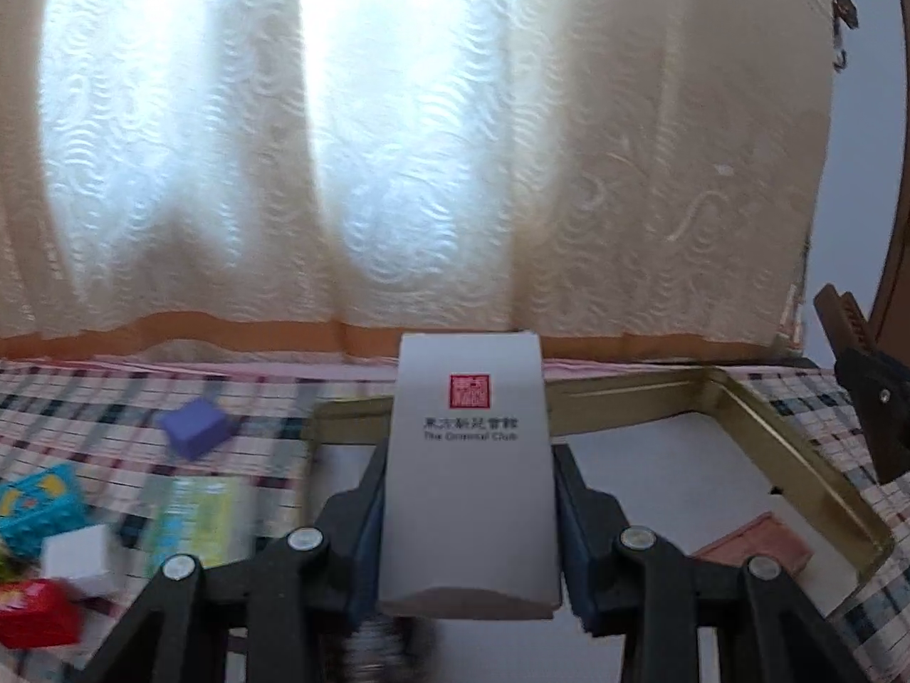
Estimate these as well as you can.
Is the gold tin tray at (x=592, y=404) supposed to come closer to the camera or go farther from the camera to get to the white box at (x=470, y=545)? Closer.
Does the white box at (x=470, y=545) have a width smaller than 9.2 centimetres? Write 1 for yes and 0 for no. 1
